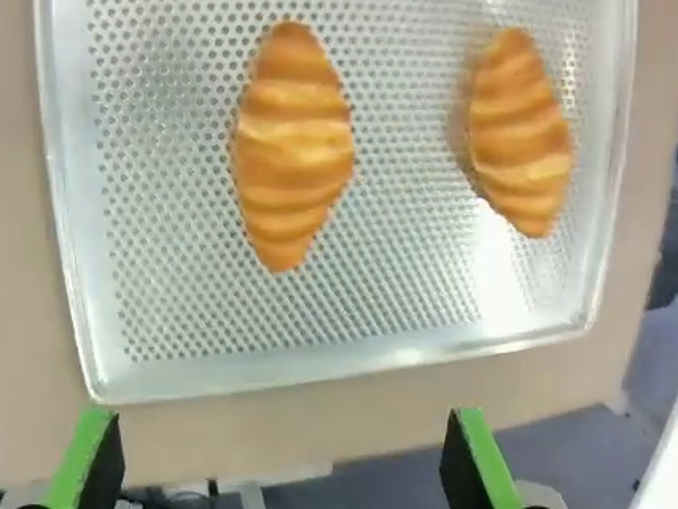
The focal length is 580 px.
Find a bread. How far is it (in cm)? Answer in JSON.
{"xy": [293, 132], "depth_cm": 30.1}
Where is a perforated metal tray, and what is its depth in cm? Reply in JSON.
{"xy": [156, 5], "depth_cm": 30.1}
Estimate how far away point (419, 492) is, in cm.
182.9
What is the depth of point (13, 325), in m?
0.357
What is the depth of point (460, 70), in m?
0.352
